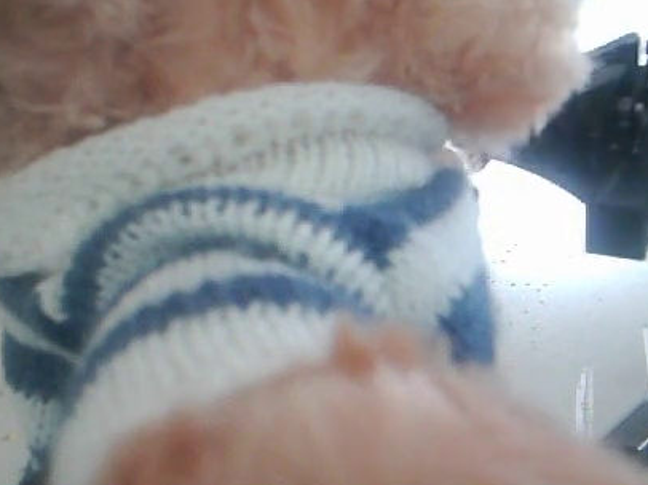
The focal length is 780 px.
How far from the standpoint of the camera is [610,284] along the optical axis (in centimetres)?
55.3

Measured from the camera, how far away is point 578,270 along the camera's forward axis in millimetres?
515

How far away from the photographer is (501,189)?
0.455 m

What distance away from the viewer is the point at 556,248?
493 millimetres

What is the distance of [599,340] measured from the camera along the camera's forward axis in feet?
1.750

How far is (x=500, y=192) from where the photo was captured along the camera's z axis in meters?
0.454

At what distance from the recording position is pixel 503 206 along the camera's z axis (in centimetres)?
45.5

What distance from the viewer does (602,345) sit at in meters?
0.538

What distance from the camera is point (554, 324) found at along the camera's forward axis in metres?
0.484
